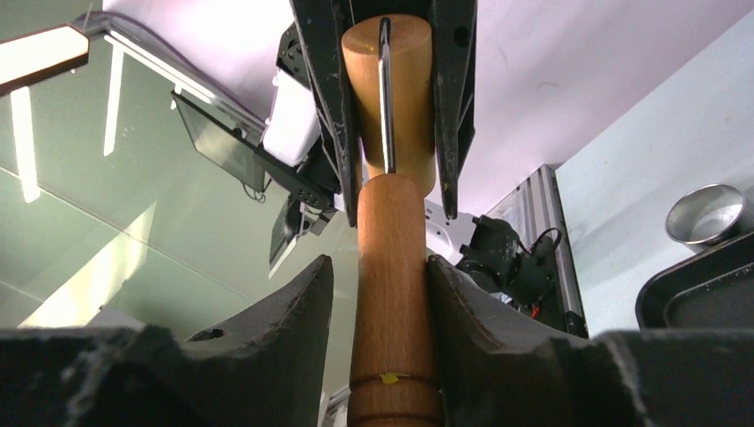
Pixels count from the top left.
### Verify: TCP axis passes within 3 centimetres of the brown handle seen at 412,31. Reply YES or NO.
NO

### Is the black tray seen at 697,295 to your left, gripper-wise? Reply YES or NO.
NO

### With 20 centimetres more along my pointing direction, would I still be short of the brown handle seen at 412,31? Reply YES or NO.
NO

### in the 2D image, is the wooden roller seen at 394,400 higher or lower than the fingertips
The wooden roller seen at 394,400 is lower in the 2D image.

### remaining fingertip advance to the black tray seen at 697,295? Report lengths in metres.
Estimated 0.09 metres.

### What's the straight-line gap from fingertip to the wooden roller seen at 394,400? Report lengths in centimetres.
It's 6 centimetres.

